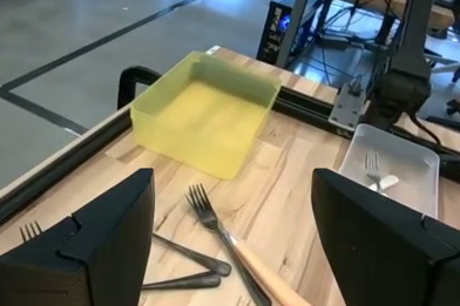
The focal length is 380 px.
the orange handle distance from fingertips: 34.9 centimeters
